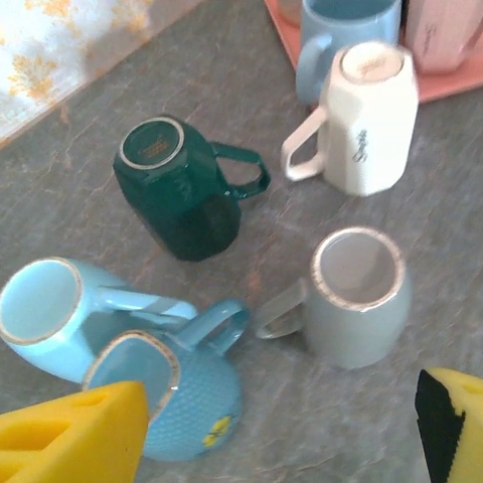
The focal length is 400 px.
Prompt: To crop the dark green mug at <174, 186> out of this picture while leaving the white mug at <371, 111> in, which edge, left or right, should the crop come from?
Response: left

Prompt: Someone faces the lens and wants the dark green mug at <174, 186>. Starting from the grey mug at <361, 293>, which way should they reach, their left or right?
Response: right

Prompt: If a scanner read this picture from top to bottom, which of the dark green mug at <174, 186> or the grey mug at <361, 293> would get scanned first?
Response: the dark green mug

Prompt: Moving sideways at a steady speed, the white mug at <371, 111> would exit the picture slowest by heading which way, left or right?
Response: left

